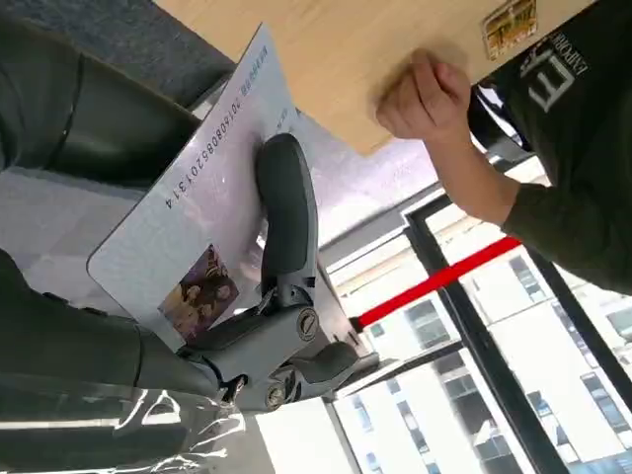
The point at column 525, row 37 lies at roughly 511 millimeters from the camera.
The point at column 579, row 206 sits 732 millimeters from the camera.
The z-distance from the camera to the point at column 559, row 149 is 851 millimeters.
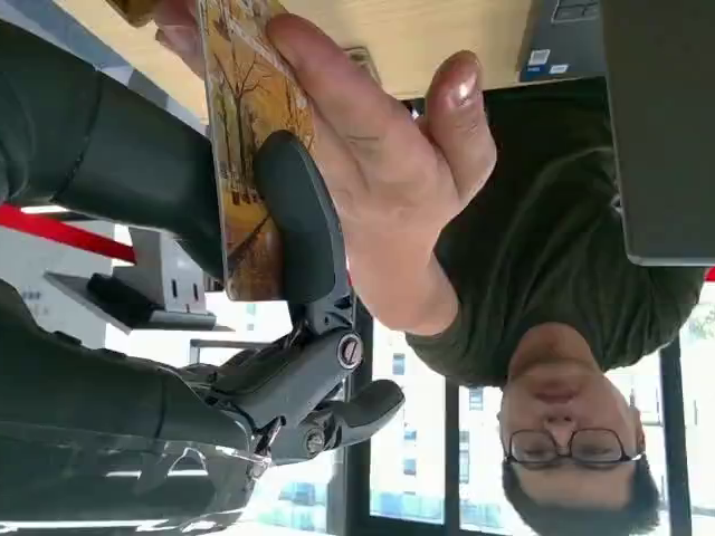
The point at column 597, row 322 lies at roughly 803 millimeters from the camera.
The point at column 651, row 120 sits 213 millimeters from the camera.
The z-distance from the camera to the point at column 698, row 201 is 201 millimeters.
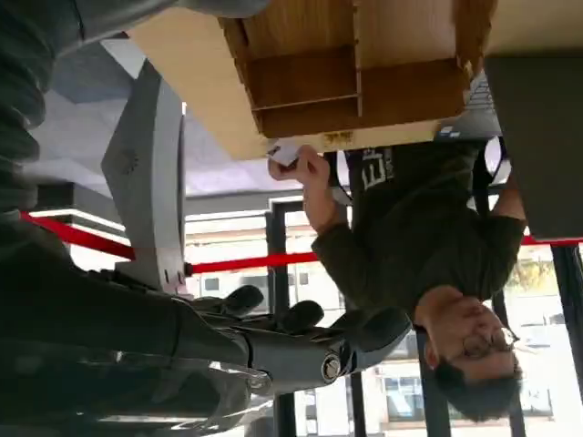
The point at column 509, row 385 lies at roughly 766 millimeters from the camera.
The point at column 196, row 86 sits 535 millimeters from the camera.
The z-distance from the camera to the point at column 439, row 77 is 361 millimeters.
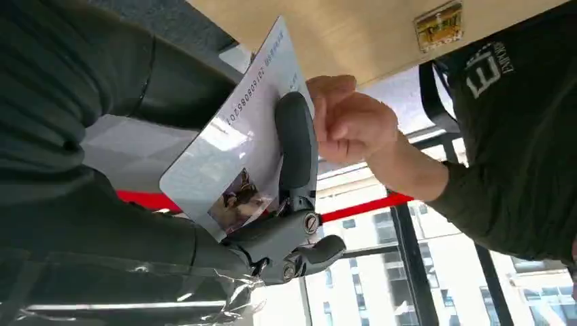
The point at column 208, row 26 lies at roughly 1340 millimeters from the camera.
The point at column 378, row 48 sits 427 millimeters from the camera.
The z-distance from the camera to the point at column 219, row 51 is 1501 millimeters.
